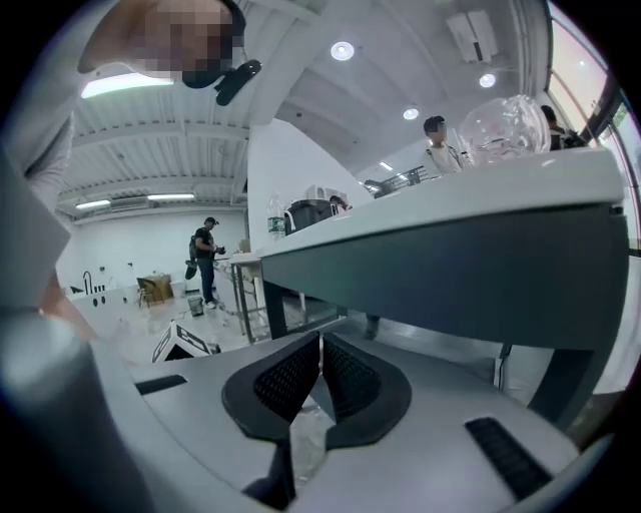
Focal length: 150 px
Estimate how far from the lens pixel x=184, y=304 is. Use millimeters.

2305 mm.

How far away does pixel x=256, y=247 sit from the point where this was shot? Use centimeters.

155 cm.

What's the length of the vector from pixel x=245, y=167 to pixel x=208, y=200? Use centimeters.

210 cm.

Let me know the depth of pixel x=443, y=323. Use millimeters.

87 mm.

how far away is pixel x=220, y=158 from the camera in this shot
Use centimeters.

227 cm.

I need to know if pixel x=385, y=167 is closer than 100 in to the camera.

No.

